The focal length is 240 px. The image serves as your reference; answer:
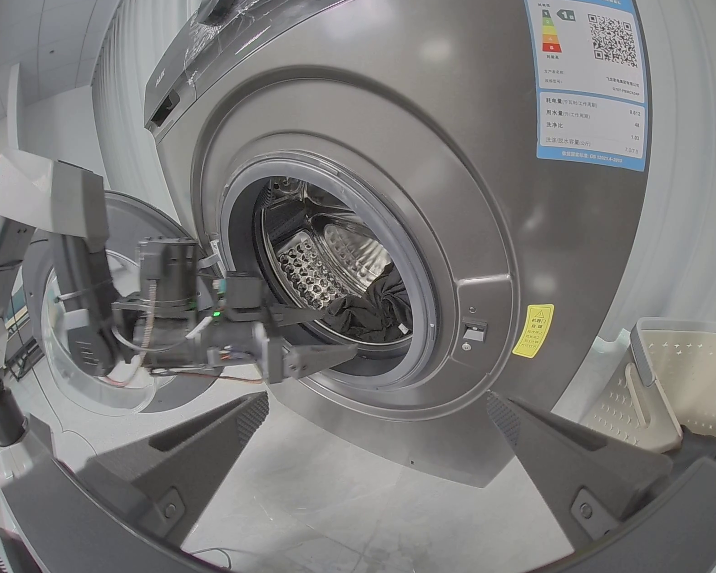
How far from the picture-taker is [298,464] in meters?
0.510

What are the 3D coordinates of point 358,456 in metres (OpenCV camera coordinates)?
(-0.004, 0.419, 0.508)

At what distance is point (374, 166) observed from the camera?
0.161m

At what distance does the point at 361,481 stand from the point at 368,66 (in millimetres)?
682

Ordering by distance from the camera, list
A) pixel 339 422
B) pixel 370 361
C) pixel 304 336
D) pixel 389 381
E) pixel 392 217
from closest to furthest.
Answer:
pixel 392 217
pixel 389 381
pixel 370 361
pixel 304 336
pixel 339 422

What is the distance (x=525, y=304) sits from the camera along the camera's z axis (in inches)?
5.71

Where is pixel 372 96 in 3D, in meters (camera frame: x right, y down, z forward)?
(0.008, -0.124, 0.126)

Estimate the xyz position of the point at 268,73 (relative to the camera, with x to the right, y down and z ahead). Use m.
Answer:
(-0.076, -0.171, 0.143)

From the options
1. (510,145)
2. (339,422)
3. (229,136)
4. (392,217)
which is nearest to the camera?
(510,145)

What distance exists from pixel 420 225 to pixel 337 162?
8.2 cm

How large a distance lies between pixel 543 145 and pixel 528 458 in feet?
0.481

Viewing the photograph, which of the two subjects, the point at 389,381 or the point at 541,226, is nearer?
the point at 541,226

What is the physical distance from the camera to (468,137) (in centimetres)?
11.2

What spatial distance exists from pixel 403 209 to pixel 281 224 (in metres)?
0.407

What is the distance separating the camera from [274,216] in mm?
480

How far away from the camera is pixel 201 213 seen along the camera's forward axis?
0.328 metres

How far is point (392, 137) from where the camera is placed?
139 mm

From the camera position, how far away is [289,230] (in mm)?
561

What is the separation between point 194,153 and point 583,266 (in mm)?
415

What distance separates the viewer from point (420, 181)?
0.485 ft

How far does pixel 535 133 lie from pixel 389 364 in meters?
0.306

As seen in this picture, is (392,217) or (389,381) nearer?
(392,217)

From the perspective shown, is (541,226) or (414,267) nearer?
(541,226)
